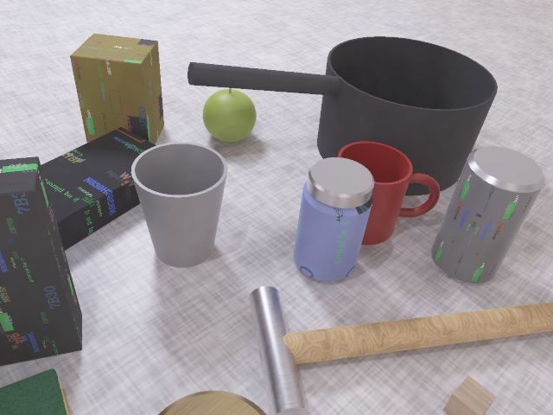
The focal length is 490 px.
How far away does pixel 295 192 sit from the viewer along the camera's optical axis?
0.57 metres

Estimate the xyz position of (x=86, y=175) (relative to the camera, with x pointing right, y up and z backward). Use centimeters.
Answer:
(-19.2, 3.3, -50.1)

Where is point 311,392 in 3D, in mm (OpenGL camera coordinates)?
(27, -142, -376)

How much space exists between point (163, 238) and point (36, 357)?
13.4 centimetres

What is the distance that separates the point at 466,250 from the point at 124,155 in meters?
0.36

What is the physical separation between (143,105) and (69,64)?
0.951 ft

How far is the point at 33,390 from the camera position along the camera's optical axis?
331mm

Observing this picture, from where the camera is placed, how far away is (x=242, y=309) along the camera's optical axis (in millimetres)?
432

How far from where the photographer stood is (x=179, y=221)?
41.5 centimetres

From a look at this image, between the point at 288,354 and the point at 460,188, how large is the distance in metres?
0.21

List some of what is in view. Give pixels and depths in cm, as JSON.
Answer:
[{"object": "cup", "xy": [182, 215], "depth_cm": 41.0}, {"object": "jar", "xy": [333, 218], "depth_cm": 40.7}, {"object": "hammer", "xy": [396, 336], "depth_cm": 39.4}, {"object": "box", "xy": [119, 86], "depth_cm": 54.5}]

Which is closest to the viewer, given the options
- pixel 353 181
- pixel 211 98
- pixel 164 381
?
pixel 164 381

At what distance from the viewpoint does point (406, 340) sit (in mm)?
396

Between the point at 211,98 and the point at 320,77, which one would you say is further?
the point at 211,98

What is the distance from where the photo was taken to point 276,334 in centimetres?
38.3

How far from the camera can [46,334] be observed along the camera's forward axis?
365 millimetres

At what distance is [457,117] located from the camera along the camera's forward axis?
514 mm
